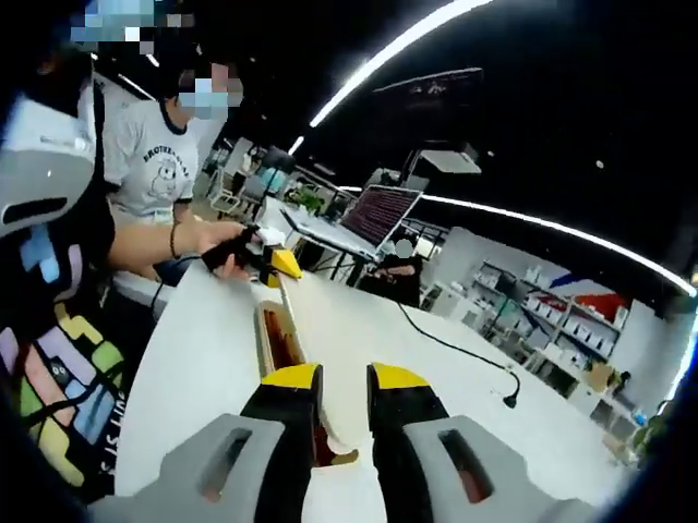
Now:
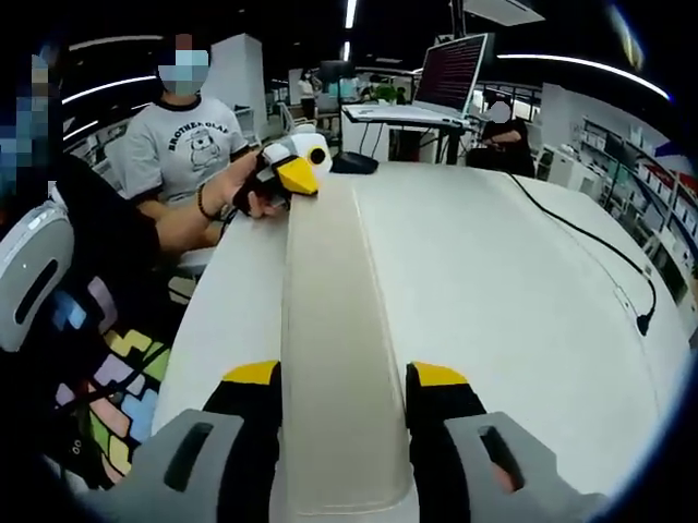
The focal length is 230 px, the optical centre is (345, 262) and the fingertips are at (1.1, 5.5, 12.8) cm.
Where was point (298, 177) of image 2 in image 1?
[289, 263]
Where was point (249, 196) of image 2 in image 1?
[228, 257]
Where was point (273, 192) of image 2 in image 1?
[248, 262]
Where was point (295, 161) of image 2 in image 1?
[285, 251]
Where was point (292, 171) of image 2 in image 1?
[286, 258]
